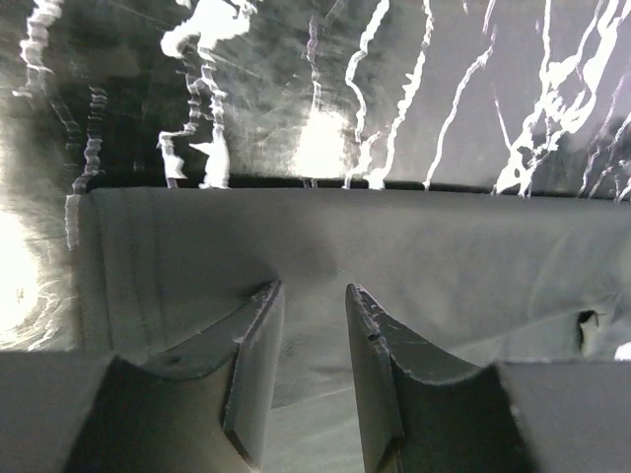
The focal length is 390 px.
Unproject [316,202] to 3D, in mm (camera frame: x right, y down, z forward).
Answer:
(0, -14, 142)

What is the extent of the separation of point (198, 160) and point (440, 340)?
18.0cm

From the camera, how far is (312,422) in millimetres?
203

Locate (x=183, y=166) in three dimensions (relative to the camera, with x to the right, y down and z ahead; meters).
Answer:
(-0.040, -0.022, 0.115)

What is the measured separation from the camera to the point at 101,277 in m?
0.12

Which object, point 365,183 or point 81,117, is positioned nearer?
point 81,117

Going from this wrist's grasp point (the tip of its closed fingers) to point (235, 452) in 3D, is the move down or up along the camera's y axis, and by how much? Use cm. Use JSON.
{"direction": "down", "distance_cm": 2.7}

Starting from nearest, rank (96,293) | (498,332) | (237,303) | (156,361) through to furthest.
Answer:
(156,361) → (96,293) → (237,303) → (498,332)

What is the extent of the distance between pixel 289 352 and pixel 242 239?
0.211 feet

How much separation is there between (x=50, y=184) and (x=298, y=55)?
79 mm

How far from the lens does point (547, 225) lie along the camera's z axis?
236 mm

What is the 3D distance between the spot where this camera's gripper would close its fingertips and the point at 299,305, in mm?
15

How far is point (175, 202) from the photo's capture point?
116mm

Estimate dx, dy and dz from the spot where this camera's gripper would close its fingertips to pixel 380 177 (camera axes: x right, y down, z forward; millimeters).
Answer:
(28, -45, 7)

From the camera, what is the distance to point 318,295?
16.3 centimetres

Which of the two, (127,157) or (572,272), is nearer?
(127,157)

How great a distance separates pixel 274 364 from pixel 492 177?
0.14 metres

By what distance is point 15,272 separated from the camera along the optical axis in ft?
0.35

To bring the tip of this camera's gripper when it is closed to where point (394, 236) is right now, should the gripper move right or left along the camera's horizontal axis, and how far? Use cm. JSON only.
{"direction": "right", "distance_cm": 3.6}

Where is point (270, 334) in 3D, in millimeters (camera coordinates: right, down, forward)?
(-16, 33, 133)

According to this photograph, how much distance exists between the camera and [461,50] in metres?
0.15

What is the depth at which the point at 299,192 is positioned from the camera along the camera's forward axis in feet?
0.45

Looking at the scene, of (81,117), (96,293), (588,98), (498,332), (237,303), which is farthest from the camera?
(498,332)

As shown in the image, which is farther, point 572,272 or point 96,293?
point 572,272

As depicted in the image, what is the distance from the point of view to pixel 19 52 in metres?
0.09

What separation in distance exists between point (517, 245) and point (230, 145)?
187mm

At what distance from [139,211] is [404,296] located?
131mm
